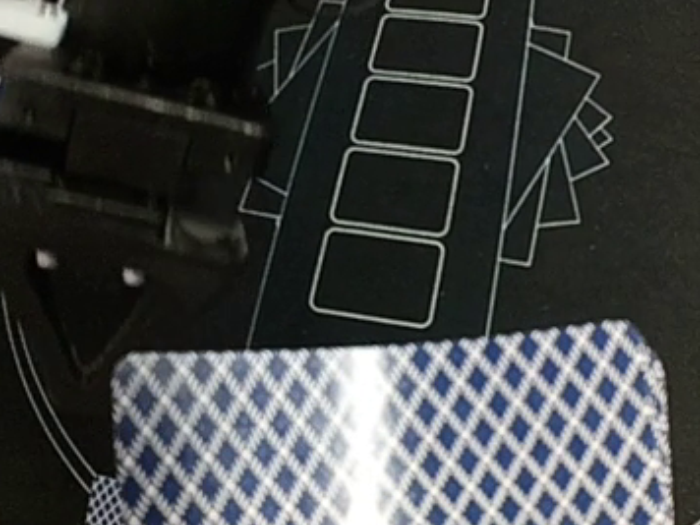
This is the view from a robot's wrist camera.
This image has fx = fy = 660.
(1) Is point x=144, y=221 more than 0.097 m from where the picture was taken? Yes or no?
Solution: yes
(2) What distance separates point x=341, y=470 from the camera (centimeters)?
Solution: 6.5
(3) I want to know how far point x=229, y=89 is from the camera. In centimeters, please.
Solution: 15.9
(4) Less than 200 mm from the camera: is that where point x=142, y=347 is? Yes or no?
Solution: yes
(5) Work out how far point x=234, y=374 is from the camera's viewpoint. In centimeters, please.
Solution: 6.7
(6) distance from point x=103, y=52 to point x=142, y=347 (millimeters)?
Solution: 76
